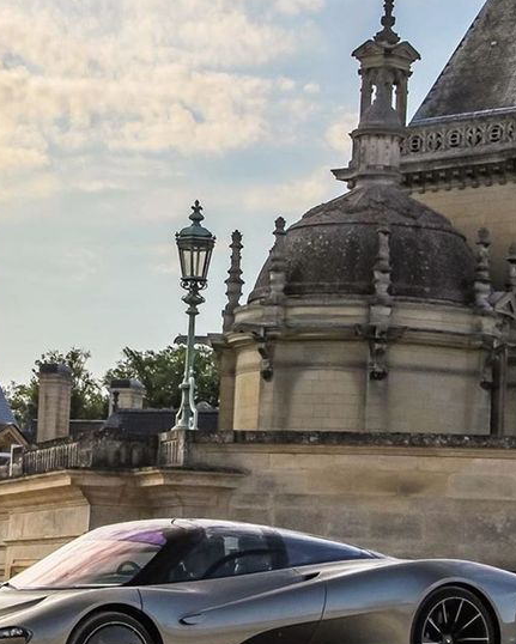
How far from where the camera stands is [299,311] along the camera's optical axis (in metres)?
37.4

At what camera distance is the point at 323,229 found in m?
38.2

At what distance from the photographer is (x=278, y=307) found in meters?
36.9

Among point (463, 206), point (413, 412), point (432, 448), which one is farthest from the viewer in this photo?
point (463, 206)

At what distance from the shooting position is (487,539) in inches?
868

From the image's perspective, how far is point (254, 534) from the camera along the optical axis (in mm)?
12899

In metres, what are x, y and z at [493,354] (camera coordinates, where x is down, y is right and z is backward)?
(0.58, 4.17, -37.94)

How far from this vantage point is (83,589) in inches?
482

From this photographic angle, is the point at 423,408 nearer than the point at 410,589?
No

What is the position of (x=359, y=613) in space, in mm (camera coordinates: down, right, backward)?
(1717, 599, -12670)

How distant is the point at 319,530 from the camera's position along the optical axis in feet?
72.2

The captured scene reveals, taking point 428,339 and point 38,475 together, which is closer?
point 38,475

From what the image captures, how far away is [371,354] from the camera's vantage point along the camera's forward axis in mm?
36470

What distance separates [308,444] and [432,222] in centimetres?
1735

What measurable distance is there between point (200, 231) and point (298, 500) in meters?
3.35

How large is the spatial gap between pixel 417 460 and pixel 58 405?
31.9 m

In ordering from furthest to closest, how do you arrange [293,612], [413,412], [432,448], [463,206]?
1. [463,206]
2. [413,412]
3. [432,448]
4. [293,612]

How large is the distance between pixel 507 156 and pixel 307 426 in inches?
401

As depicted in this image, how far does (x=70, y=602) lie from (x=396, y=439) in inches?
410

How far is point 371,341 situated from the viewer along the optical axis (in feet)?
119

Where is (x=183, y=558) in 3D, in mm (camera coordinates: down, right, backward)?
(1393, -438, -12632)

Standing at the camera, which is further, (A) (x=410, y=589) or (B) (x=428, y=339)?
(B) (x=428, y=339)

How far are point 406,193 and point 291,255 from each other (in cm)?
371
